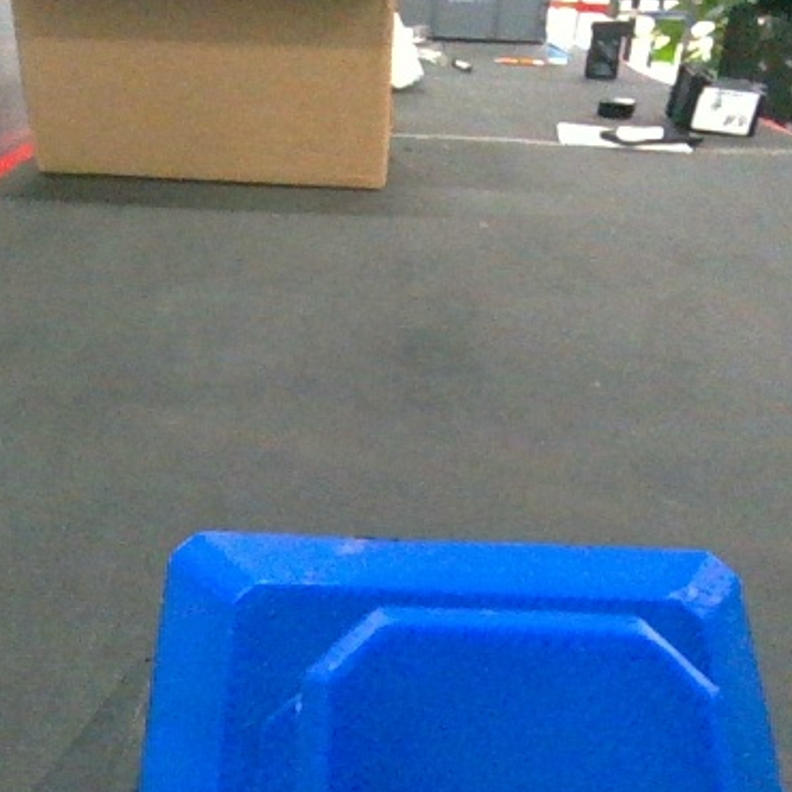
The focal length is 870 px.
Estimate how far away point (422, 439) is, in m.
0.58
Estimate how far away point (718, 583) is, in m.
0.07
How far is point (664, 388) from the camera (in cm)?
65.8
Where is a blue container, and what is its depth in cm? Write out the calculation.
Position in the image: (416, 741)
Edges: (146, 738), (769, 738)
Span in pixels = 769 - 146 = 623 px
Actual span ≈ 4.7 cm
Distance = focal length · actual span / span in pixels = 870 · 4.7 / 623 = 6.6 cm
